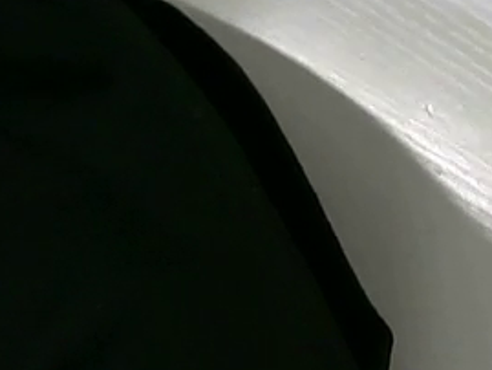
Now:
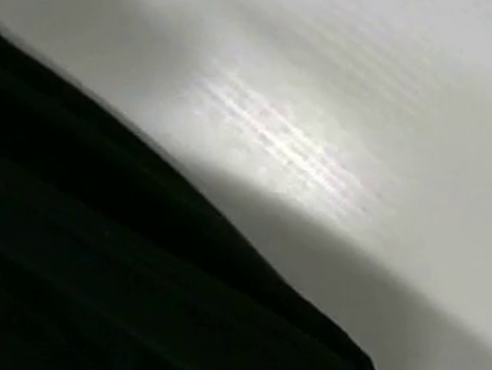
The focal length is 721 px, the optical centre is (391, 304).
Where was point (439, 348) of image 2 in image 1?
out of view
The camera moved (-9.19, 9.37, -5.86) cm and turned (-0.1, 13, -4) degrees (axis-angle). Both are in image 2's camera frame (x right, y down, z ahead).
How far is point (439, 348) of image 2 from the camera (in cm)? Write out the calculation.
Same point in image 1: out of view, so can't triangulate
Depth by eye ~ 34.7 cm
